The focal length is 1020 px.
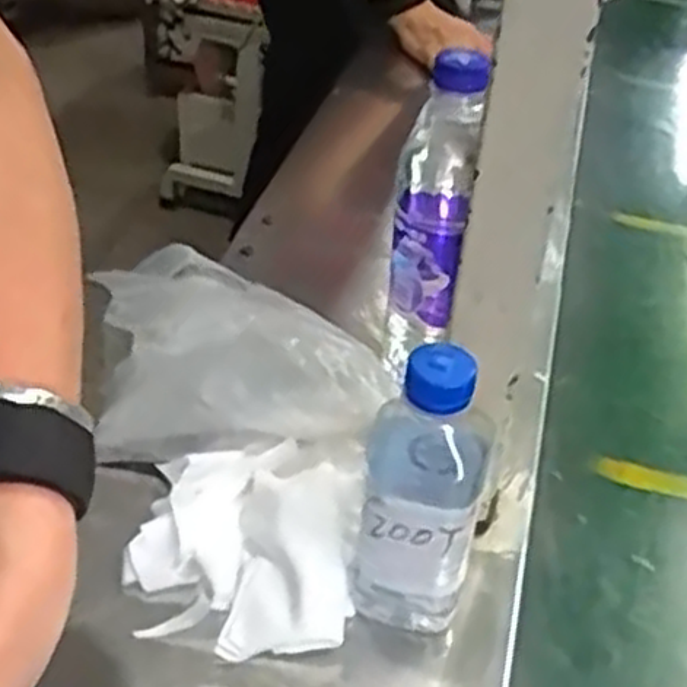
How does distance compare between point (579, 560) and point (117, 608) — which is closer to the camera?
point (117, 608)

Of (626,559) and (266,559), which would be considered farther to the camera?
(626,559)

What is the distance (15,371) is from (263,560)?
0.27 metres

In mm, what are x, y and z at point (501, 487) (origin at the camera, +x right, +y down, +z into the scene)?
(95, 87, 615)

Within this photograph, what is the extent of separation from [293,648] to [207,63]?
155.5 cm

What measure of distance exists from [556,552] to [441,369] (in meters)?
0.22

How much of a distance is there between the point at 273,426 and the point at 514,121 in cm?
24.3

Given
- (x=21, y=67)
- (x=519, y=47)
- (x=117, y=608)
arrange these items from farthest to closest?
(x=117, y=608), (x=519, y=47), (x=21, y=67)

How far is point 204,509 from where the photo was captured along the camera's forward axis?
0.57 metres

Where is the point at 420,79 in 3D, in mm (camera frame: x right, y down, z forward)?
(84, -288, 1110)

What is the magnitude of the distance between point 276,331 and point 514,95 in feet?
0.70

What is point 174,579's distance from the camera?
541 mm

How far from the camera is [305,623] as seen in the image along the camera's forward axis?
517 mm

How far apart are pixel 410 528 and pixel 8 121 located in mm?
258

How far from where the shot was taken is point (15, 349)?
1.017 ft

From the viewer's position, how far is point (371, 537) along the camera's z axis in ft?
1.63

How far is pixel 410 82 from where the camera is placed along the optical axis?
3.620 ft

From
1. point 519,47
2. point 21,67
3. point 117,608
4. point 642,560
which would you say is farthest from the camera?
point 642,560

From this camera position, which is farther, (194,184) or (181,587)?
(194,184)

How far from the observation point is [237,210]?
1888mm

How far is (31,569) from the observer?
28.6 cm

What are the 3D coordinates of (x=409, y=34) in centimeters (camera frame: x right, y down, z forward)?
(7.1, -33.2, 109.3)

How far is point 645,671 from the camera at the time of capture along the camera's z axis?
544mm
